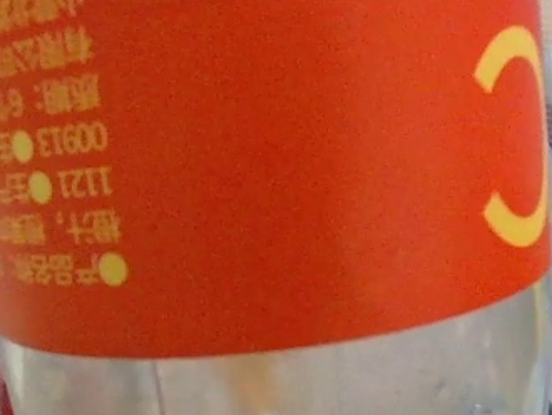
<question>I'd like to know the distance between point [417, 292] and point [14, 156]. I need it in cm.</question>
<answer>3.7 centimeters</answer>
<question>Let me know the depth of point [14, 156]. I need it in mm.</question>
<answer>59 millimeters</answer>
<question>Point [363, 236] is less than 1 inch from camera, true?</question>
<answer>No</answer>
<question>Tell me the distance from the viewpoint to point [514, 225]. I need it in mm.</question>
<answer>61 millimeters</answer>
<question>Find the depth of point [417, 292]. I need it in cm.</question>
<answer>5.4 centimeters</answer>
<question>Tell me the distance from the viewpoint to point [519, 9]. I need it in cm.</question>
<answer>6.2 centimeters</answer>
